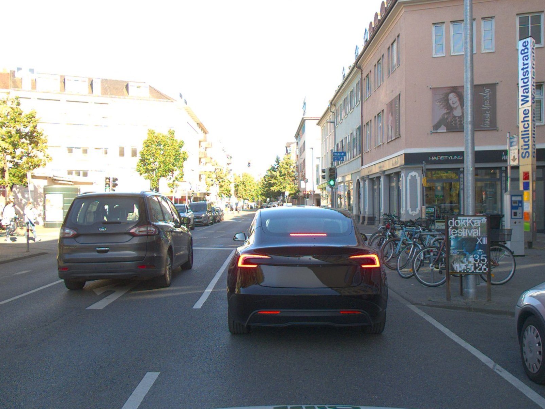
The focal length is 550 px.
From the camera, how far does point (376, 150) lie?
34.7 metres

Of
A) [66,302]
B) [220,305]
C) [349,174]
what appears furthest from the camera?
[349,174]

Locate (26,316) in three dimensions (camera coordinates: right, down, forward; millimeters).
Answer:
(-3439, 1485, 7794)

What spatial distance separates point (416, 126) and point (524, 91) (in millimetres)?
10209

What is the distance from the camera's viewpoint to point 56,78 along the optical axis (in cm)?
7931

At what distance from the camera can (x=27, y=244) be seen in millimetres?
22735

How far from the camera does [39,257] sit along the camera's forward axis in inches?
695

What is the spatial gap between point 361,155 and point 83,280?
32.6 meters

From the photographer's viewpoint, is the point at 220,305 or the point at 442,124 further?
the point at 442,124

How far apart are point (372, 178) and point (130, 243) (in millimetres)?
29560

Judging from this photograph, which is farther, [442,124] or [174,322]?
[442,124]

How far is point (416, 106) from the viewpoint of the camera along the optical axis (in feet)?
88.7

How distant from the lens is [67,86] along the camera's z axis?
80085 millimetres

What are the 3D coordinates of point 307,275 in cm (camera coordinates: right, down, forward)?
(36, 69, 568)

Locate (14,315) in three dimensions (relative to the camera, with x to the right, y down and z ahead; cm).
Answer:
(-368, 150, 798)

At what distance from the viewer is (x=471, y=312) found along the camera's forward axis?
761 centimetres

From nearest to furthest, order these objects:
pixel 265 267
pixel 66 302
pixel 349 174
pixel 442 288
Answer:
pixel 265 267 < pixel 66 302 < pixel 442 288 < pixel 349 174

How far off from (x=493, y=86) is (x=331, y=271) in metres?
23.2

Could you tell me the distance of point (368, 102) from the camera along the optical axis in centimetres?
3697

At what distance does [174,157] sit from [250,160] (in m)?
14.5

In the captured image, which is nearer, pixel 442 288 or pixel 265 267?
pixel 265 267

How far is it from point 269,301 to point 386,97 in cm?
2735

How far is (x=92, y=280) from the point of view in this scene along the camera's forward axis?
9.14 metres
